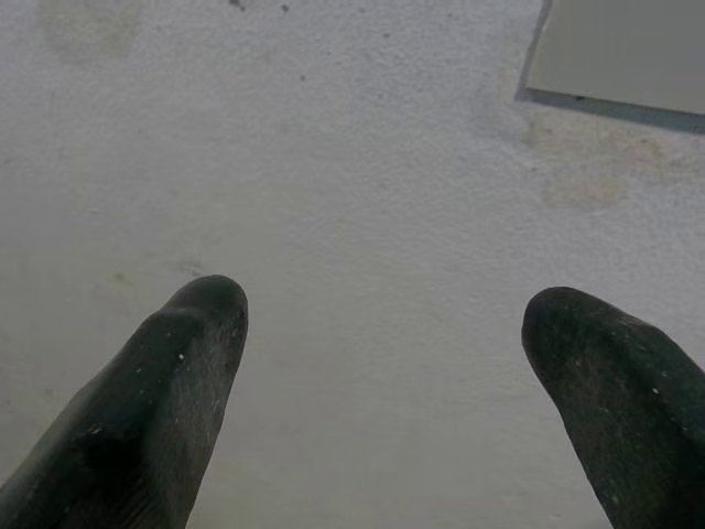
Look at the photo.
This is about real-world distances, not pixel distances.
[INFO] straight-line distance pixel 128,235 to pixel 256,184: 0.12m
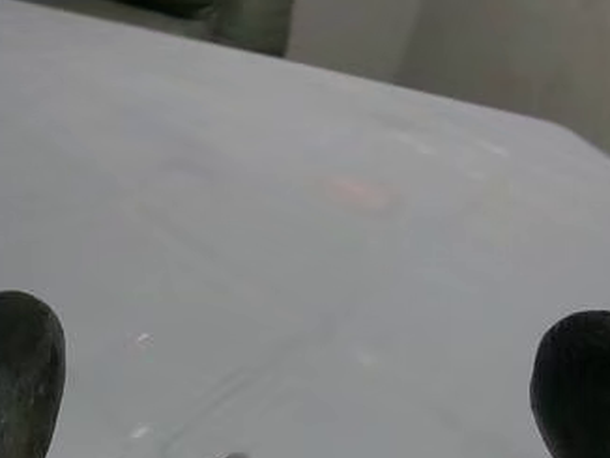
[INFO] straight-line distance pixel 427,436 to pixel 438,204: 0.27m
